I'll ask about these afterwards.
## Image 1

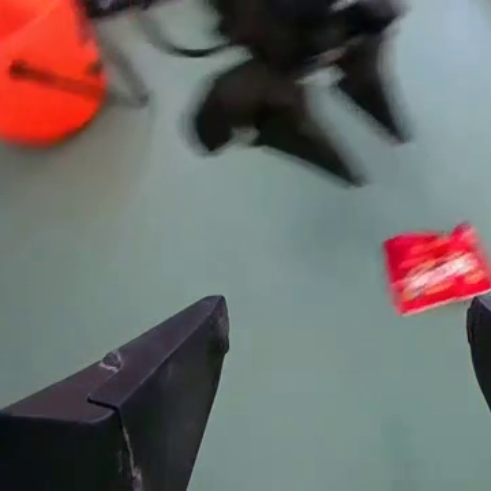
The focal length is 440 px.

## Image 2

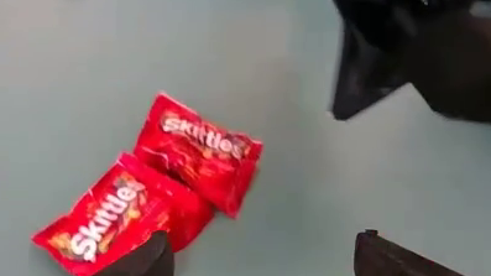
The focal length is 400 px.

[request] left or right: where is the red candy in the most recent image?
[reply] left
